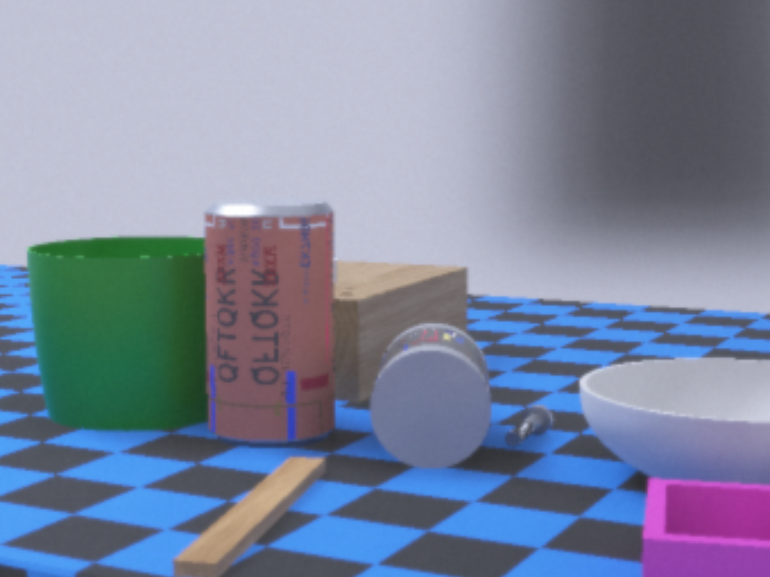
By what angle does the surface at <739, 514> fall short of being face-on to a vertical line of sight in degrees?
90

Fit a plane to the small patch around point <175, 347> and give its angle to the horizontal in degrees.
85

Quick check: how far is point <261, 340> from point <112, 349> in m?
0.088

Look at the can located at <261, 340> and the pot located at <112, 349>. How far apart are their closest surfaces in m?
0.006

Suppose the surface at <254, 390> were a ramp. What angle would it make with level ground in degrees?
90

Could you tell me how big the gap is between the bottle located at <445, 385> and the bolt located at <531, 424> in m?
0.013

